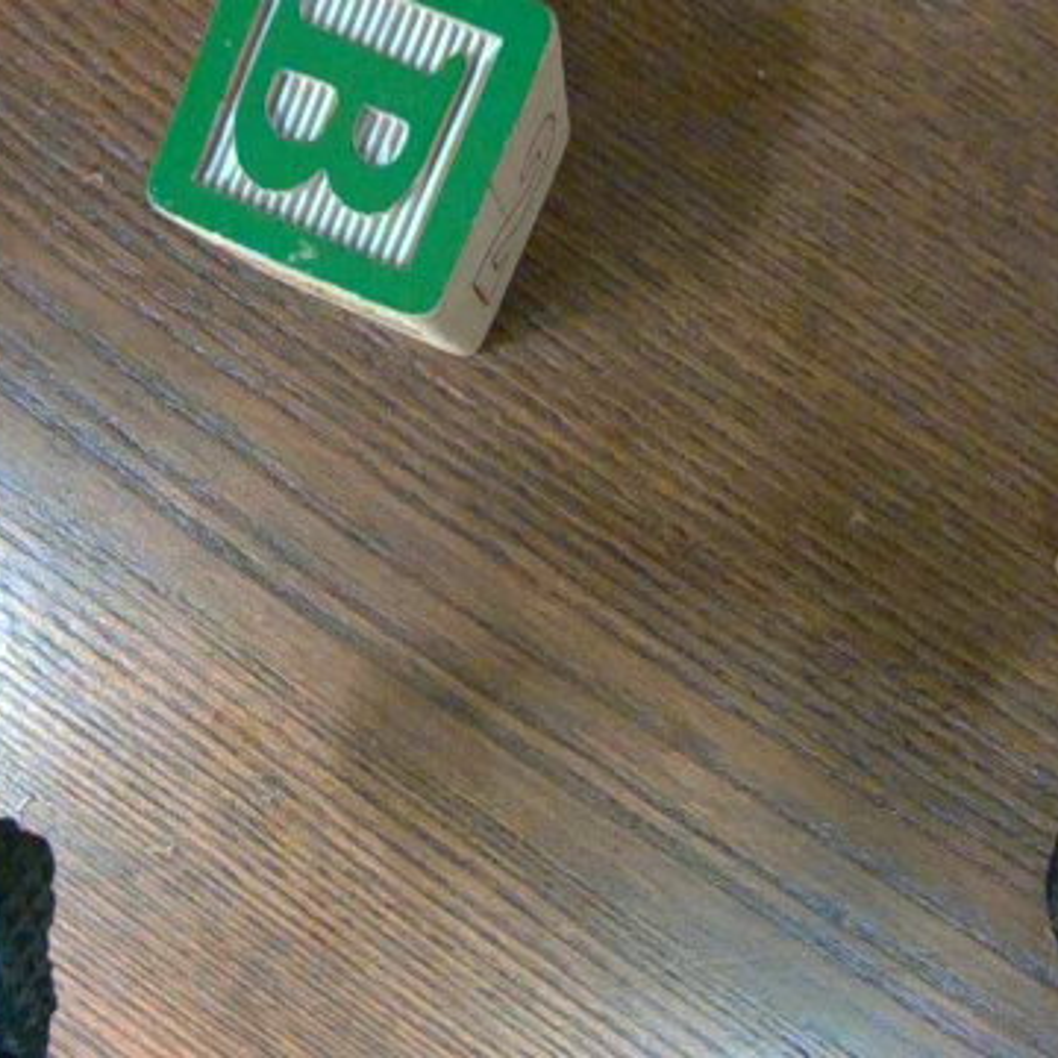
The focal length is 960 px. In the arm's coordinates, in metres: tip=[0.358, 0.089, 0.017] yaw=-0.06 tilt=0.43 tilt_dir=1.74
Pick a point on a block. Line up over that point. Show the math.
Block: pixel (365, 136)
Where the gripper would land: (536, 793)
Offset right in the image ≈ -0.013 m
Offset up in the image ≈ 0.069 m
Image right, in the arm's axes = (cos(yaw), sin(yaw)) = (cos(-0.06), sin(-0.06)) = (0.998, -0.060)
Image up, in the arm's axes = (-sin(yaw), cos(yaw)) = (0.060, 0.998)
Move = offset right · image right + offset up · image up = -0.013 · (0.998, -0.060) + 0.069 · (0.060, 0.998) = (-0.009, 0.070) m
Goal = tip + move = (0.358, 0.089) + (-0.009, 0.070) = (0.349, 0.159) m
Distance to move = √((-0.009)² + 0.070²) = 0.071 m
Lined up before the move (within 0.02 m)? 0.071 ≥ 0.02, so no
